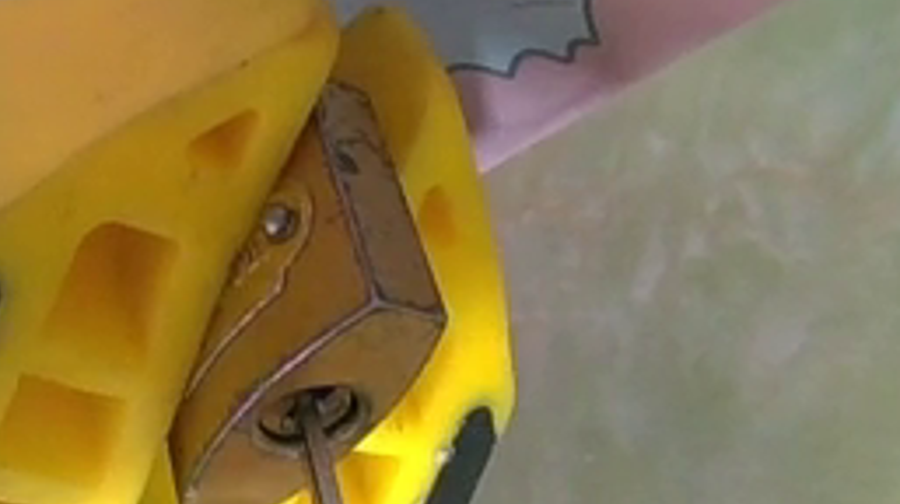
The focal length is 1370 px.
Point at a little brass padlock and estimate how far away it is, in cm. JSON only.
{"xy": [330, 309], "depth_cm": 10.4}
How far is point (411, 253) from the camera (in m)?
0.107
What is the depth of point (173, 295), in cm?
11.0
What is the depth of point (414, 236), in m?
0.108
